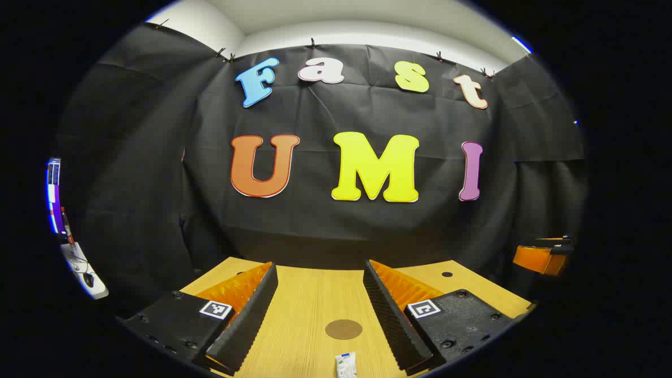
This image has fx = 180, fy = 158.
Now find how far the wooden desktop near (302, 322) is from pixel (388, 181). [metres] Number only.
0.576

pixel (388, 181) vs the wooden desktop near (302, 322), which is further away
pixel (388, 181)

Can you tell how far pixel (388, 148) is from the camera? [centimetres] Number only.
63.4

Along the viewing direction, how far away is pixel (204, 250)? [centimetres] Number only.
66.4

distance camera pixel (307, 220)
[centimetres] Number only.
63.8

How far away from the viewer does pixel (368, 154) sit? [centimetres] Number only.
63.7

